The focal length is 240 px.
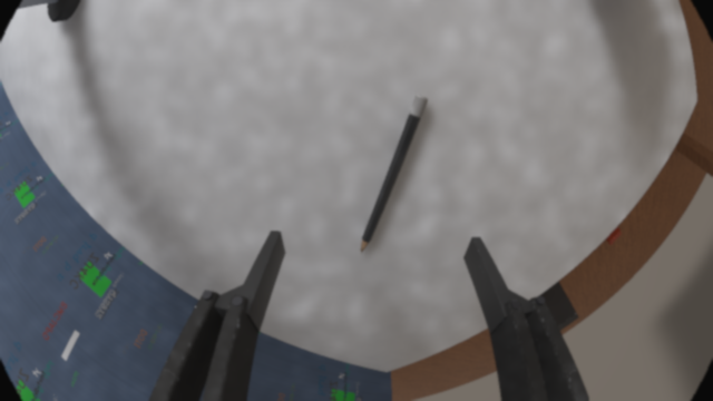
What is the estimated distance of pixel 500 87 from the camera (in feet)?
0.42

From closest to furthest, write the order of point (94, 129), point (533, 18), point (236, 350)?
point (236, 350) → point (533, 18) → point (94, 129)

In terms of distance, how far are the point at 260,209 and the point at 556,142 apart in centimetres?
25.0

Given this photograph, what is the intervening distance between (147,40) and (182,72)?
50mm

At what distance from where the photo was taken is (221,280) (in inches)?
9.56

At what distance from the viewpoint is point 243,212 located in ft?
0.62

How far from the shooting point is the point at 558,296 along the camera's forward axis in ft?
3.56

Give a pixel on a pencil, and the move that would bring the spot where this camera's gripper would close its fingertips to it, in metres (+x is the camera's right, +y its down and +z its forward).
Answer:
(394, 167), offset (0.014, -0.046, 0.030)

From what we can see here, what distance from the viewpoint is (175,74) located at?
0.406 feet

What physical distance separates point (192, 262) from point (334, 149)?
0.22 m

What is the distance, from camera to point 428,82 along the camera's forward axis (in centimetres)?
13.2

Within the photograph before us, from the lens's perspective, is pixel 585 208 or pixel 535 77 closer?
pixel 535 77

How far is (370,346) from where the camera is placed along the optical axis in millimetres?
321

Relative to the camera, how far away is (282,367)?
0.948 feet

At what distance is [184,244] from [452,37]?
30.2 centimetres

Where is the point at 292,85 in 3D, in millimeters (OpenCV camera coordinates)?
(-40, -71, 135)

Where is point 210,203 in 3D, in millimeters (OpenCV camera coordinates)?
(-127, 2, 184)

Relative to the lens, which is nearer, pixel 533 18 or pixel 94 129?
pixel 533 18
